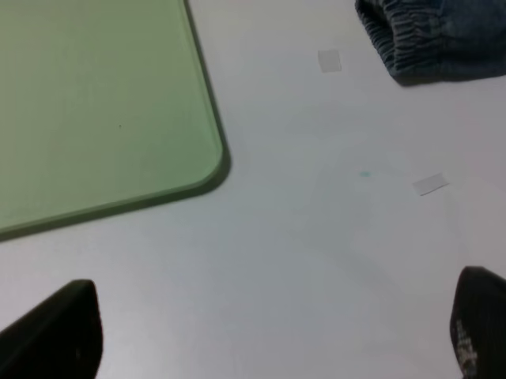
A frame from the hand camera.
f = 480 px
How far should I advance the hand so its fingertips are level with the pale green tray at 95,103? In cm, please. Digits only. 23.0
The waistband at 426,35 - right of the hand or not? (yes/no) yes
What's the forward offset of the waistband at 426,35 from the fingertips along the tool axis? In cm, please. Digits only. 24.5
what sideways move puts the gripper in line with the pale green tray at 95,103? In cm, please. left by 11.3
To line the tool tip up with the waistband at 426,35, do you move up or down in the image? up
